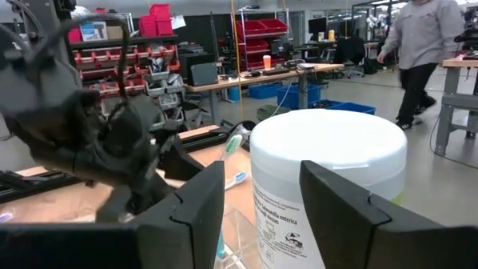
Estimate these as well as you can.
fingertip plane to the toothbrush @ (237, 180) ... 37.3 cm
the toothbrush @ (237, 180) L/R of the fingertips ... Left
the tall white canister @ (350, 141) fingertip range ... 8.4 cm
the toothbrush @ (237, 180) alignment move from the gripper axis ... 1.1 cm left; 24.3 cm down
